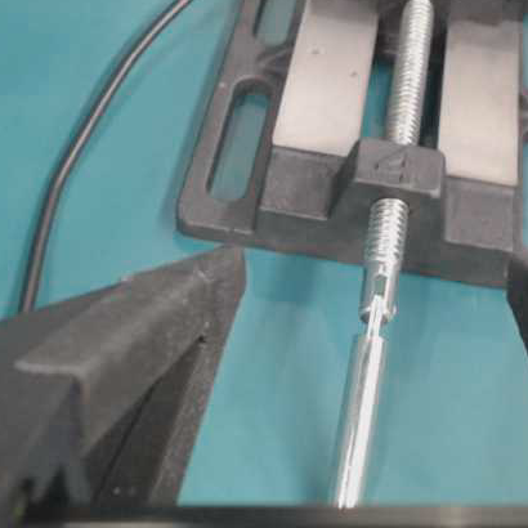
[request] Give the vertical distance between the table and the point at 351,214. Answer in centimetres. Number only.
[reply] 3.3
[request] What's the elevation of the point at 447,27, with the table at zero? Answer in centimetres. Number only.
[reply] 2.8
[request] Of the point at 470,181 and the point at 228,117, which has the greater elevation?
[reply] point at 470,181
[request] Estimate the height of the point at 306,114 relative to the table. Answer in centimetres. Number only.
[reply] 2.8
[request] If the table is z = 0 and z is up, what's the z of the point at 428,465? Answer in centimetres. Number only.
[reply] 0.0
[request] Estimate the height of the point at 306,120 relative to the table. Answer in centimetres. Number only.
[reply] 2.8
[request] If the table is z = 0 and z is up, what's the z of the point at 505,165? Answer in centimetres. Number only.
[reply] 2.9
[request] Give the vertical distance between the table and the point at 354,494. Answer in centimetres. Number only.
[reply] 2.6
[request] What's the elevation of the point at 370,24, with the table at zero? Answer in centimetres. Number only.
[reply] 2.7
